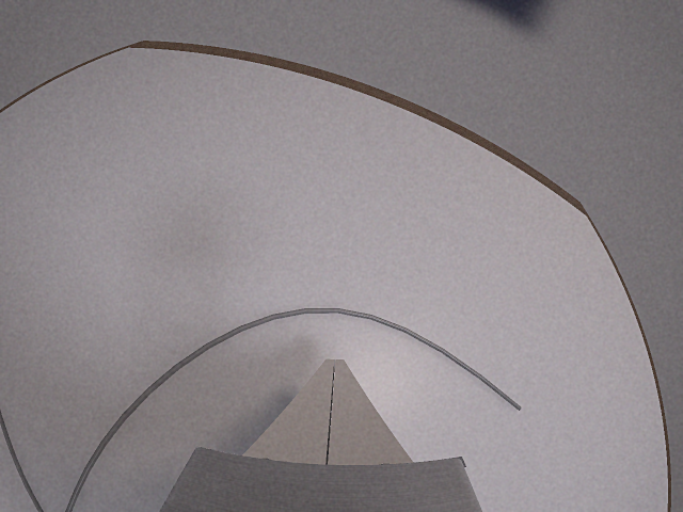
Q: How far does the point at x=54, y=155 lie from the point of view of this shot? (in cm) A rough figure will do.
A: 21 centimetres
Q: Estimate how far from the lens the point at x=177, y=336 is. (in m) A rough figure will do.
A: 0.16 metres
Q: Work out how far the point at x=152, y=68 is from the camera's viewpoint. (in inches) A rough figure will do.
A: 16 inches
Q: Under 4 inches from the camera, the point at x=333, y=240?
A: No
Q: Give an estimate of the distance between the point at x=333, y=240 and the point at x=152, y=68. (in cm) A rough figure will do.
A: 55 centimetres
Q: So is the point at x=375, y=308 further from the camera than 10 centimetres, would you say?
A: Yes
